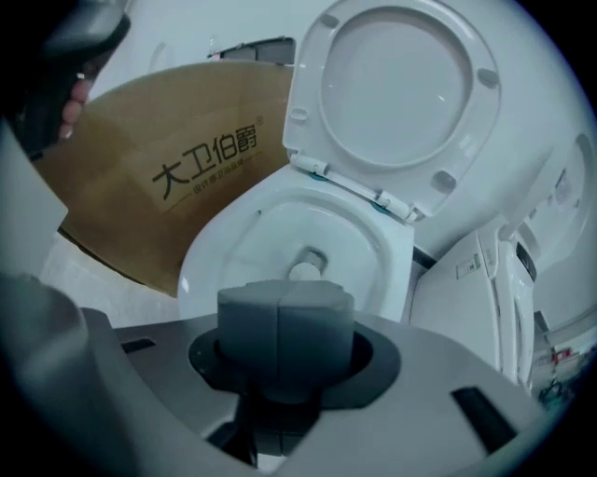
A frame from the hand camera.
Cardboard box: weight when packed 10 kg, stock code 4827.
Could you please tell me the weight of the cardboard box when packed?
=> The cardboard box weighs 10 kg when packed.
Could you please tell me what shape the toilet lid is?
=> The toilet lid is a rounded oval.
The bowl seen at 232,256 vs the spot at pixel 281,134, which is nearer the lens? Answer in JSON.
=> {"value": "bowl seen at 232,256"}
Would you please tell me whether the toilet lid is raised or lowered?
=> The toilet lid is raised.
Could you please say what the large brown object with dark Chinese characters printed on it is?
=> A cardboard box
